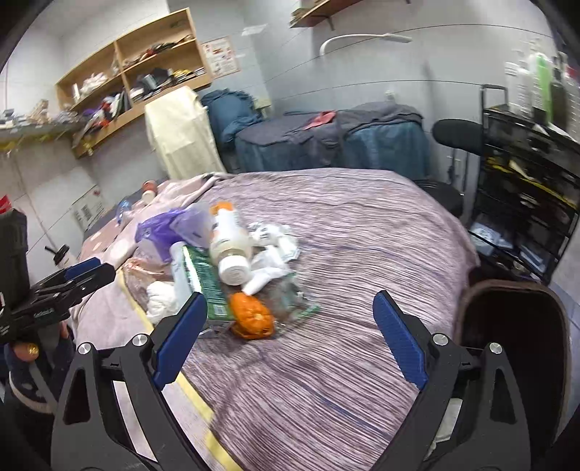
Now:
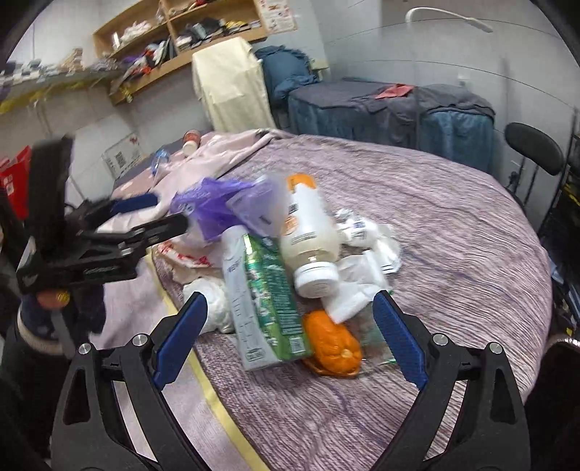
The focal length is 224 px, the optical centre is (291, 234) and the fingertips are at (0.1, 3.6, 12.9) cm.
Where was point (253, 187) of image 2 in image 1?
[185, 212]
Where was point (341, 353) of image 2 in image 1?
[254, 316]
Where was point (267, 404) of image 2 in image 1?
[208, 362]
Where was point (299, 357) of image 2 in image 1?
[228, 327]
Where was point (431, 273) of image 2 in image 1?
[323, 253]
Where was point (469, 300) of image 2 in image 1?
[351, 263]
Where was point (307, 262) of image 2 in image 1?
[224, 257]
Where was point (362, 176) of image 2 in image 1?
[277, 197]
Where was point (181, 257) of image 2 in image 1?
[145, 270]
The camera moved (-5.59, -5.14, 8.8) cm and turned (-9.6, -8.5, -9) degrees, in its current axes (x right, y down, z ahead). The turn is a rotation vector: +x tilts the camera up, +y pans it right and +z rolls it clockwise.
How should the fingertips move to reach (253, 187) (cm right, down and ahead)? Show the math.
Match in image 1: (185, 212)
Lens distortion: too large to triangulate
Depth by eye ~ 18.7 cm
Right of the camera ~ -3.2 cm
Down from the camera ~ -4.1 cm
From the fingertips = (right, down, depth) - fingertips = (-3.2, -4.1, 18.7) - (0.1, 3.6, 12.9) = (-3.3, -7.7, 5.8) cm
If I closed now, would that point be between the fingertips? no
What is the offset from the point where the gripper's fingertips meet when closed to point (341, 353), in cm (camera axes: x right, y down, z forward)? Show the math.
Match in image 1: (254, 316)
Lens distortion: too large to triangulate
Depth by eye ~ 16.1 cm
Right of the camera ~ 4.1 cm
Down from the camera ~ 9.7 cm
From the fingertips = (right, down, depth) - fingertips = (4.1, 9.7, 16.1) - (0.1, 3.6, 12.9) = (4.0, 6.1, 3.2) cm
If I closed now, would that point be between the fingertips? no
